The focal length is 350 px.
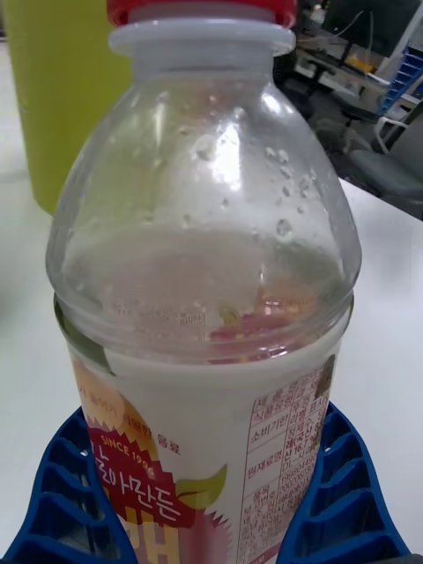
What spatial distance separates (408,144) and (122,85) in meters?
2.589

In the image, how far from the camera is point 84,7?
24.6 cm

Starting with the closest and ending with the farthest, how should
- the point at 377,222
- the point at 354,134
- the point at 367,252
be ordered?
the point at 367,252, the point at 377,222, the point at 354,134

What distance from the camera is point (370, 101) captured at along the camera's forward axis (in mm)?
3357

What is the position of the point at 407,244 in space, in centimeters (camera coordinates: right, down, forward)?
(36.9, -7.4, 64.4)

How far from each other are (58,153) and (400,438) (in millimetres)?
434

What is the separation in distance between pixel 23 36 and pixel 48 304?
0.724ft

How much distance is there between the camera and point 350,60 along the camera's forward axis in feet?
10.229

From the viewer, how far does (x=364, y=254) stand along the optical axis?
0.570 metres

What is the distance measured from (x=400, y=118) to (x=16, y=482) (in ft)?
10.547

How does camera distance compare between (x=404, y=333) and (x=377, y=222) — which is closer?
(x=404, y=333)

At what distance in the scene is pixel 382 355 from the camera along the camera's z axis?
0.407 m

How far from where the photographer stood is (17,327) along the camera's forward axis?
0.293m

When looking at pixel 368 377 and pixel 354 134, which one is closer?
pixel 368 377

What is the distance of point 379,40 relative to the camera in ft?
9.035

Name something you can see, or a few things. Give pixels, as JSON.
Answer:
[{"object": "bottle", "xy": [207, 291]}]

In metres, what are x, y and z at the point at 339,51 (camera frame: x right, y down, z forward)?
(1.172, -2.105, 3.106)

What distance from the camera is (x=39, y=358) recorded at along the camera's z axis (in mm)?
280
